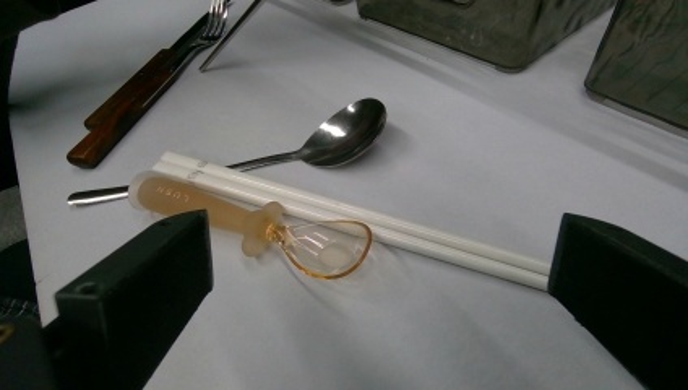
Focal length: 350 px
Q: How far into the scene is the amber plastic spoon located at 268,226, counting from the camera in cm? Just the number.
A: 15.5
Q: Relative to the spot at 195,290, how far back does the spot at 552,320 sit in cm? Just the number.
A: 4.1
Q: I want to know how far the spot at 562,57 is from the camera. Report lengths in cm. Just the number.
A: 20.8
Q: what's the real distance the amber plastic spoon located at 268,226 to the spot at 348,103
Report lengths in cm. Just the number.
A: 10.0
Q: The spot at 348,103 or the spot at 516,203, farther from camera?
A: spot at 348,103
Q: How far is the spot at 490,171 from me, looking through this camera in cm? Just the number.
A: 16.4
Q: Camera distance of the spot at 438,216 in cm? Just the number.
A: 15.4
